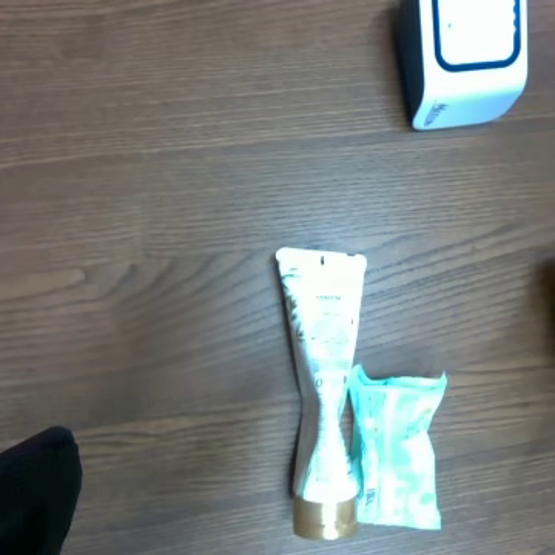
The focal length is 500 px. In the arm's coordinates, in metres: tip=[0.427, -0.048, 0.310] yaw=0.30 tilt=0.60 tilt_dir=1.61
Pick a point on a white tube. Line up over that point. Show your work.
White tube: at (319, 275)
Where the gripper would land: (263, 365)
Gap right in the image: about 0.041 m
Gap up in the image: about 0.071 m
Image right, in the arm's axes = (cos(yaw), sin(yaw)) = (cos(0.30), sin(0.30)) = (0.955, 0.296)
Image up, in the arm's axes = (-sin(yaw), cos(yaw)) = (-0.296, 0.955)
Move = gap right * image right + gap up * image up = 0.041 * (0.955, 0.296) + 0.071 * (-0.296, 0.955) = (0.018, 0.080) m
Target = tip + move = (0.427, -0.048) + (0.018, 0.080) = (0.445, 0.032) m
Distance to move = sqrt(0.018^2 + 0.080^2) = 0.082 m
Lined up already (within 0.02 m)? 0.082 >= 0.02, so no
